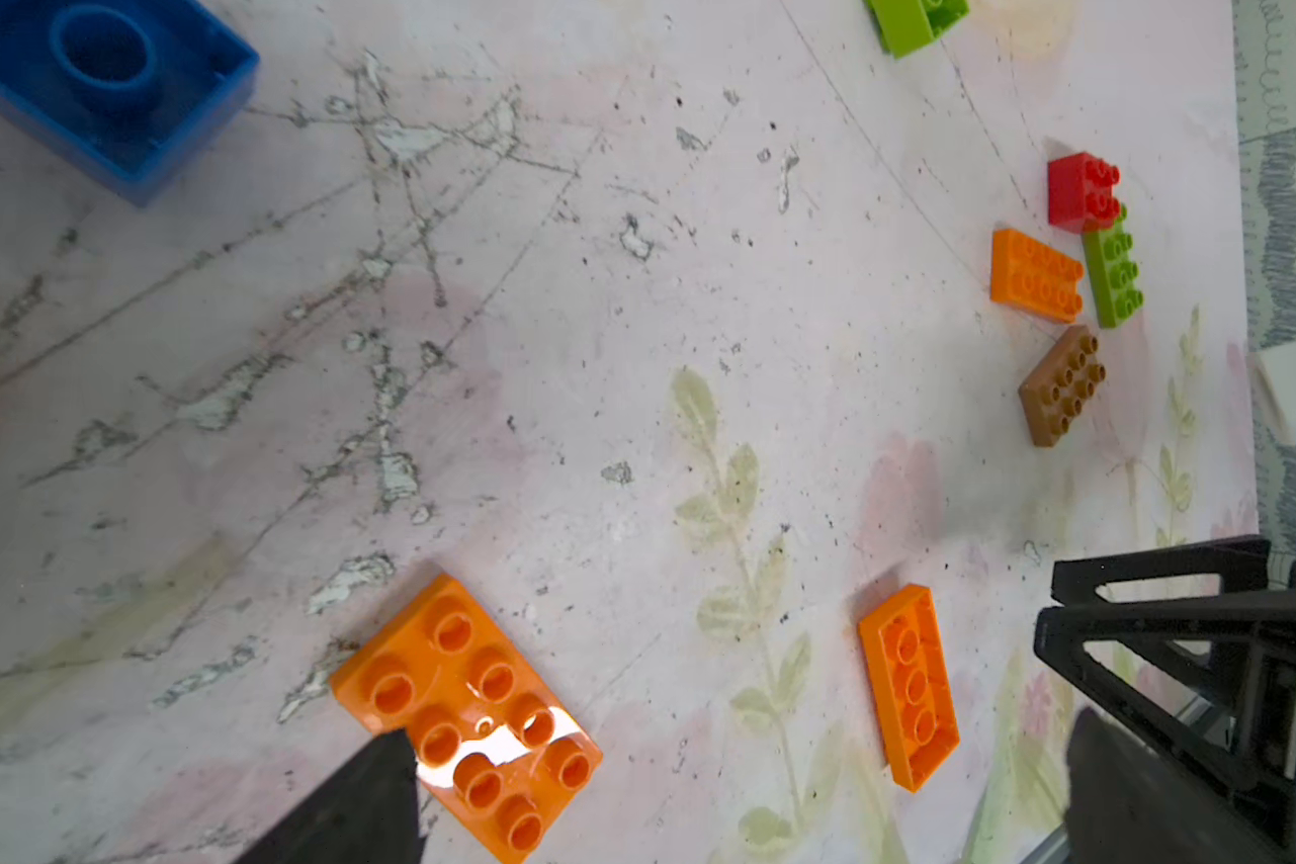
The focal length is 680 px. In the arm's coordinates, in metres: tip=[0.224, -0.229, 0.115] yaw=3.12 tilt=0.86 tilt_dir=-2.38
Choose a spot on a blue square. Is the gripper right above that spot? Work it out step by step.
Blue square: pixel (69, 35)
Spot straight below the gripper: (508, 635)
Offset right in the image ≈ -0.081 m
Offset up in the image ≈ 0.106 m
Image right, in the arm's axes = (cos(yaw), sin(yaw)) = (cos(3.12), sin(3.12)) = (-1.000, 0.022)
Image up, in the arm's axes = (-sin(yaw), cos(yaw)) = (-0.022, -1.000)
Move = offset right × image right + offset up × image up = -0.081 × (-1.000, 0.022) + 0.106 × (-0.022, -1.000) = (0.079, -0.108) m
Target = tip + move = (0.224, -0.229) + (0.079, -0.108) = (0.303, -0.337) m
Length of the move = √(0.079² + (-0.108)²) = 0.134 m
Lined up (within 0.02 m)? 0.134 ≥ 0.02, so no
